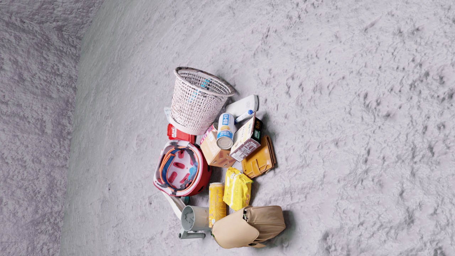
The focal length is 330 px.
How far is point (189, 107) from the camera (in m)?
1.32
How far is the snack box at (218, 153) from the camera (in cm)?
110.9
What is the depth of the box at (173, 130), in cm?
137.7
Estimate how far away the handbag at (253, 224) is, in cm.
89.9
